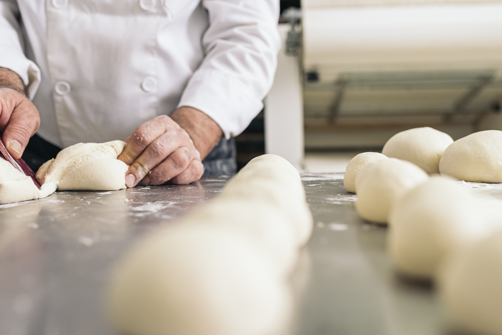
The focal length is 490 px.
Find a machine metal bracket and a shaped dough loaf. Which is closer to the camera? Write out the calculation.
Machine metal bracket: pixel (293, 31), depth ~ 126.9 cm
Shaped dough loaf: pixel (87, 167), depth ~ 71.3 cm
Compare the depths: 71.3 < 126.9
Answer: shaped dough loaf
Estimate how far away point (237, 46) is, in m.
0.944
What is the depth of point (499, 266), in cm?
34.0
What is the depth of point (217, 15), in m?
0.951
